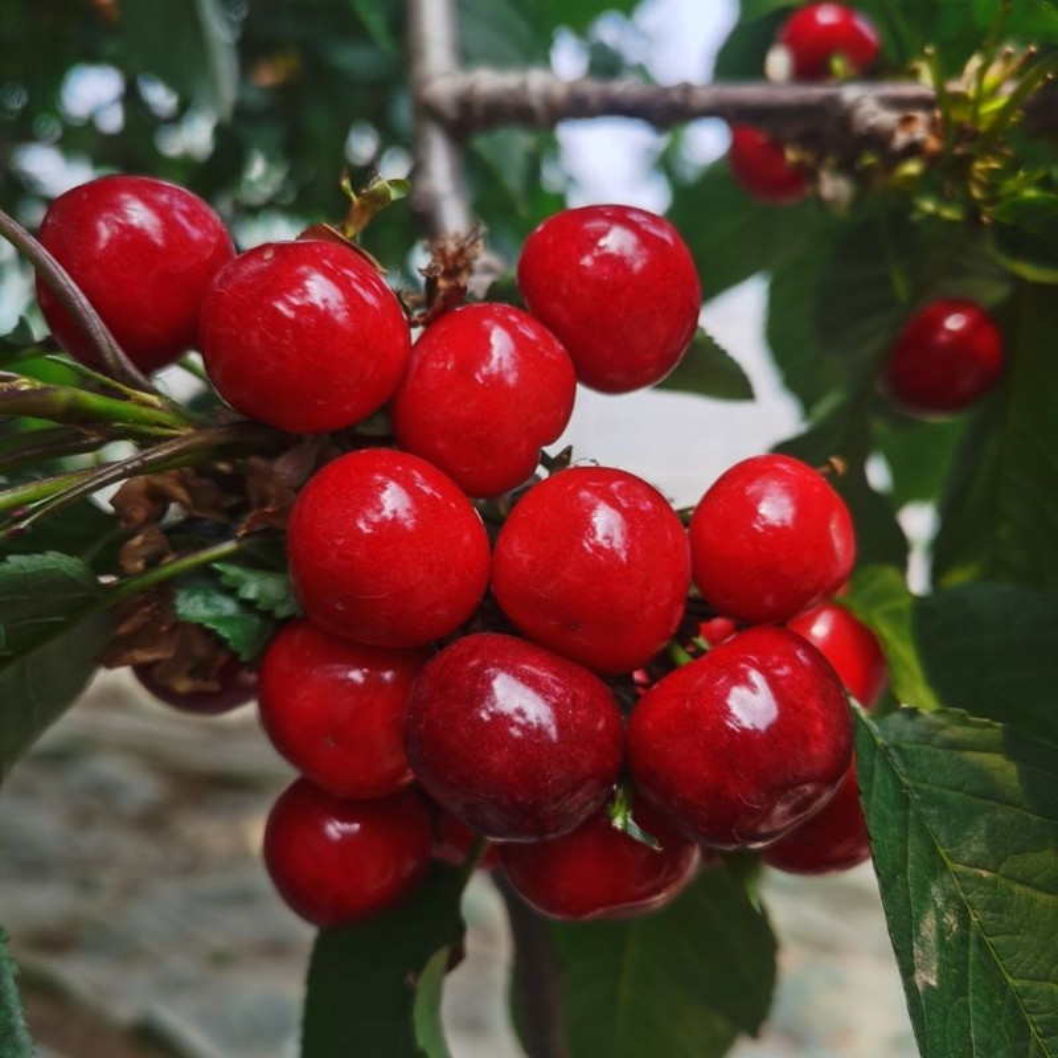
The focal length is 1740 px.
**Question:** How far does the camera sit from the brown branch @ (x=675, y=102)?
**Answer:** about 30 centimetres

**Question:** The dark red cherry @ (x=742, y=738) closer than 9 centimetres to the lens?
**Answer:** no

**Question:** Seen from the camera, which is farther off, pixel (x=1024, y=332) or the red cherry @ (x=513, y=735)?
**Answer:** pixel (x=1024, y=332)

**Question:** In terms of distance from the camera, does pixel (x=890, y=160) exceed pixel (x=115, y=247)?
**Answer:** yes

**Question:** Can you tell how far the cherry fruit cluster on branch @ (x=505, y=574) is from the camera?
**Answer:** about 20 centimetres

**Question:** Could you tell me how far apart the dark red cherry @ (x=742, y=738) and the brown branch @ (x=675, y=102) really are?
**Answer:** about 15 centimetres

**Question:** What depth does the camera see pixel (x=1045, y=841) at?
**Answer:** about 20 centimetres

